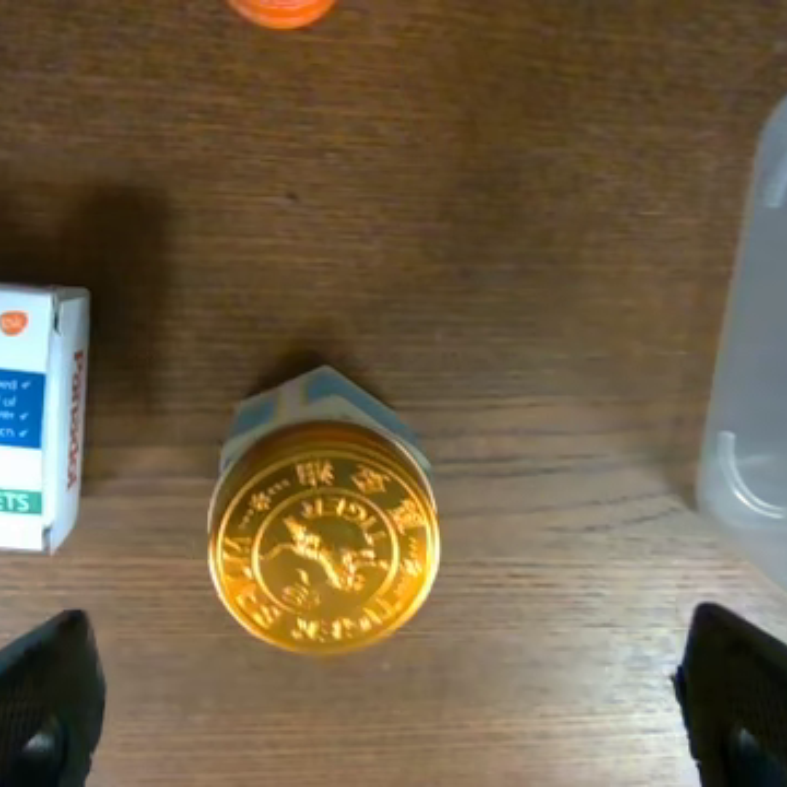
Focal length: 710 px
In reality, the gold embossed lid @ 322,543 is 3.7 cm wide.
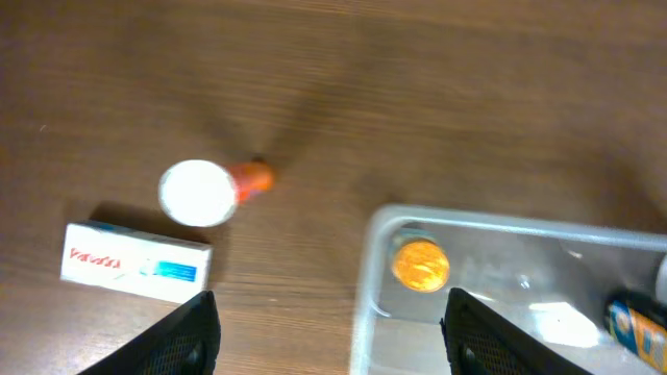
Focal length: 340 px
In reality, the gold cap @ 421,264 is 4.3 cm wide.
